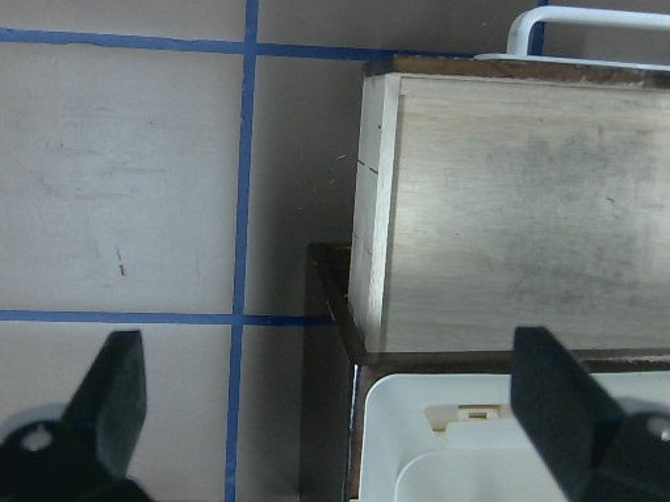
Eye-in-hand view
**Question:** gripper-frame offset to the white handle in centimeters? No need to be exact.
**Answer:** right 13; up 9; forward 22

